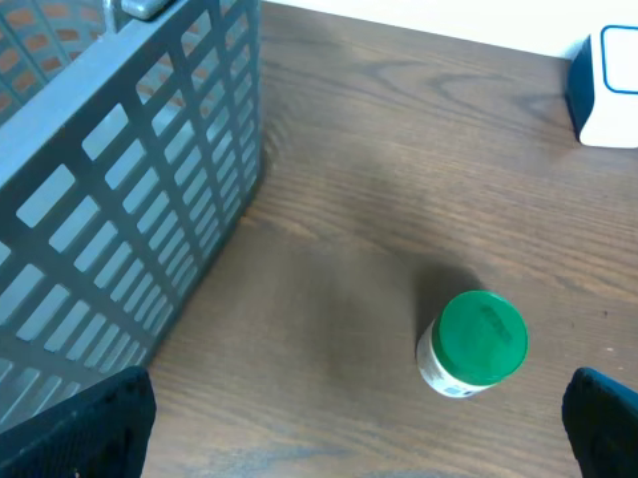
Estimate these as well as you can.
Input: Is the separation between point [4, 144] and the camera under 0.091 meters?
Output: No
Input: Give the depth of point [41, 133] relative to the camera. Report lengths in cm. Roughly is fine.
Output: 16 centimeters
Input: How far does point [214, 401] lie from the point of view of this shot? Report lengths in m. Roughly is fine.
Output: 0.36 meters
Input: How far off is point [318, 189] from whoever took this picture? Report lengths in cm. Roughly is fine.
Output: 46 centimeters
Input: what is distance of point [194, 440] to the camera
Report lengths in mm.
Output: 352 millimeters
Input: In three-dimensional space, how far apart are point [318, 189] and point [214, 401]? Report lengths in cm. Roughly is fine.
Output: 23 centimeters
